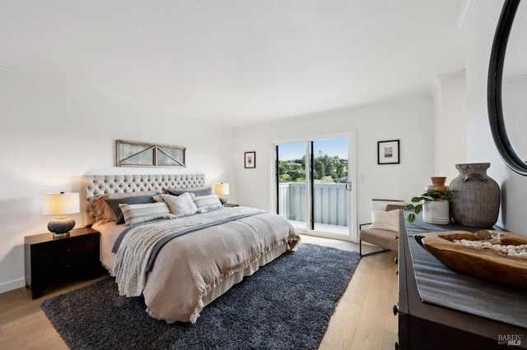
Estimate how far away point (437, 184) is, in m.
1.375
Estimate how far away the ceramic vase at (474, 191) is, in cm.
106.8
